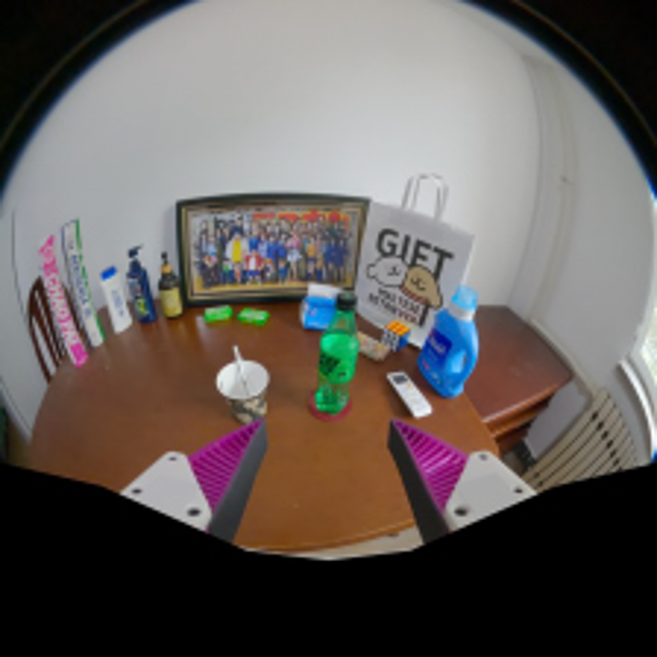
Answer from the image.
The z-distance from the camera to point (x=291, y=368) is 23.3 inches.
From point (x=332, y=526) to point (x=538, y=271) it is 56.7 inches.
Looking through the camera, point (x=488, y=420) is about 22.7 inches away.
